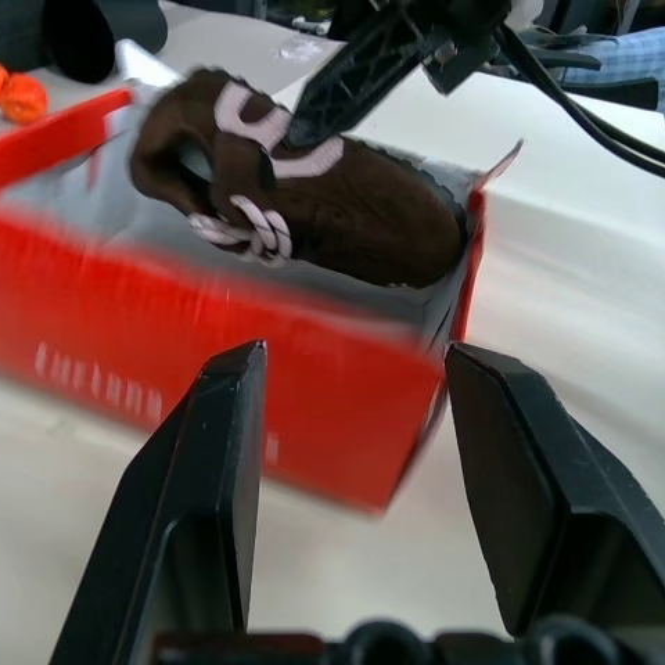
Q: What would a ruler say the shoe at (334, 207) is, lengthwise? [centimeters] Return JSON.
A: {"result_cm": 12.8}
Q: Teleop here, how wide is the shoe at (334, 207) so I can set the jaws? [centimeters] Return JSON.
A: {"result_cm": 5.1}
